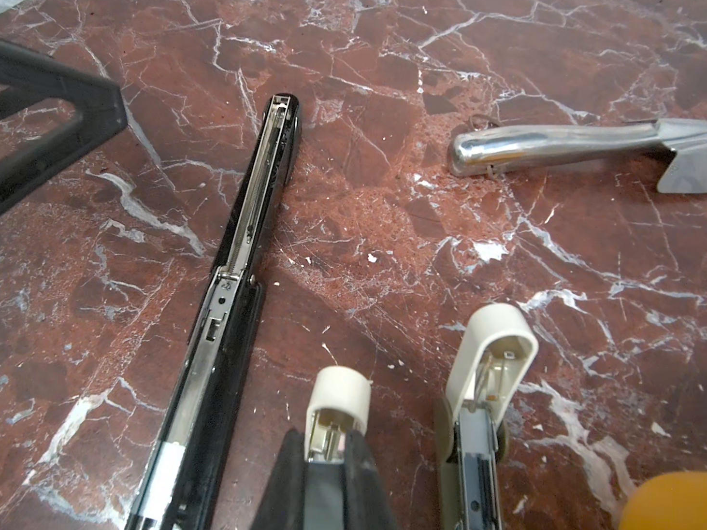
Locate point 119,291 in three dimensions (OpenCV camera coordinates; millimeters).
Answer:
(-154, 16, 200)

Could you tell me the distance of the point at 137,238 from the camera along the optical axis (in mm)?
215

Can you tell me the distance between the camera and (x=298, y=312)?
20.2 centimetres

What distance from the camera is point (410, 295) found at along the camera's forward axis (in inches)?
8.32

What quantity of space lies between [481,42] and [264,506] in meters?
0.375

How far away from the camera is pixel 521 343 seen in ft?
0.443

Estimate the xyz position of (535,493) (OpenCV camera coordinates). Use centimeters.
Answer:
(8.8, 10.5, 17.3)

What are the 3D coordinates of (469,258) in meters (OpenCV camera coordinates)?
(0.075, -0.004, 0.224)

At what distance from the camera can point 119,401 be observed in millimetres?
175

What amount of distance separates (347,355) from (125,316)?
14.2cm

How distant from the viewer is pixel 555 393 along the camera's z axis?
194mm

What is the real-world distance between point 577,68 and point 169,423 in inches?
15.64

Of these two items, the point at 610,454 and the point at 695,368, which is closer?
the point at 610,454

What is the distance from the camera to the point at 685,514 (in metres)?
0.140

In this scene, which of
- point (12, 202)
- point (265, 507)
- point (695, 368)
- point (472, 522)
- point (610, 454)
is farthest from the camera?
point (695, 368)

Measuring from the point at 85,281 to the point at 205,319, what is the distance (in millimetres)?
106

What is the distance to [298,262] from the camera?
8.47 inches

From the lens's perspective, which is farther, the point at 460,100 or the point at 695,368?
the point at 460,100

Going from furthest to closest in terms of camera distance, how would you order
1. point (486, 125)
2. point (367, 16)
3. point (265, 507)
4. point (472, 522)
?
point (367, 16) > point (486, 125) > point (472, 522) > point (265, 507)

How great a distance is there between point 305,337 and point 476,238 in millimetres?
130

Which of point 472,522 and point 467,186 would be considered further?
point 467,186

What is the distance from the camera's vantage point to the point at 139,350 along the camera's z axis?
0.186 metres

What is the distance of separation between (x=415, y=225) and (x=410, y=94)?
0.408ft
